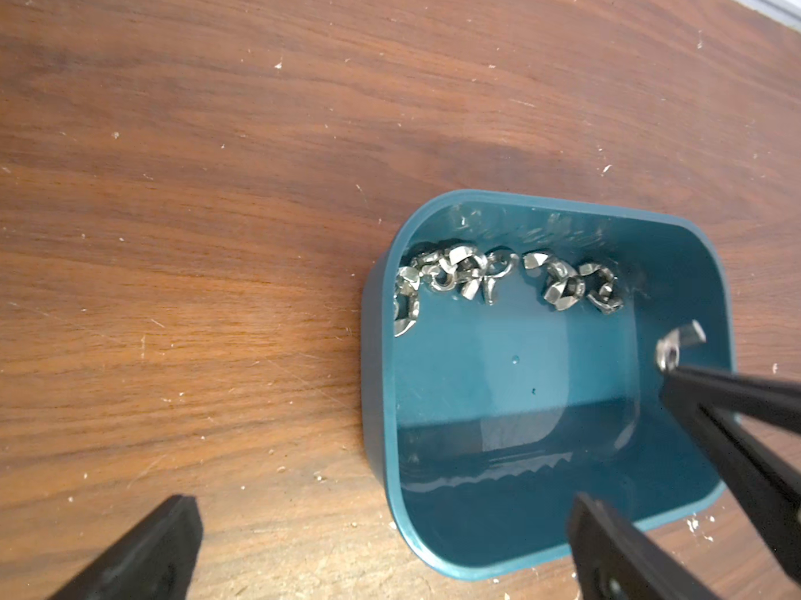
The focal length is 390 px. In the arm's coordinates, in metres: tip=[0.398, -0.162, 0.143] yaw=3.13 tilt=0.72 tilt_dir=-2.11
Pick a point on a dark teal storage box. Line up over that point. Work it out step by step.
Dark teal storage box: pixel (515, 414)
Where the gripper would land: (287, 418)
Offset right in the image ≈ 0.150 m
Offset up in the image ≈ -0.007 m
Image right, in the arm's axes = (cos(yaw), sin(yaw)) = (cos(3.13), sin(3.13)) = (-1.000, 0.012)
Image up, in the arm's axes = (-sin(yaw), cos(yaw)) = (-0.012, -1.000)
Move = offset right · image right + offset up · image up = 0.150 · (-1.000, 0.012) + (-0.007) · (-0.012, -1.000) = (-0.150, 0.009) m
New position = tip + move = (0.398, -0.162) + (-0.150, 0.009) = (0.248, -0.153) m
Length of the move = √((-0.150)² + 0.009²) = 0.150 m
Already lined up (within 0.02 m)? 0.150 ≥ 0.02, so no
